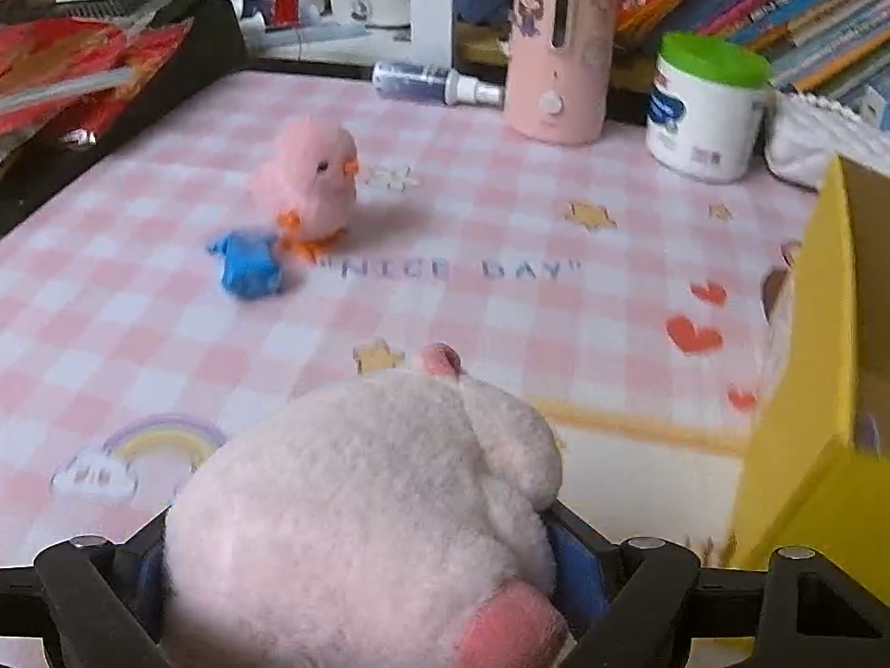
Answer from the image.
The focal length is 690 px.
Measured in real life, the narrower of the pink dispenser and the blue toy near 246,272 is the blue toy.
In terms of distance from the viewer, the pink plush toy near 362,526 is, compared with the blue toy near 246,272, closer.
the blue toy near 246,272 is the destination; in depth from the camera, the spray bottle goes closer
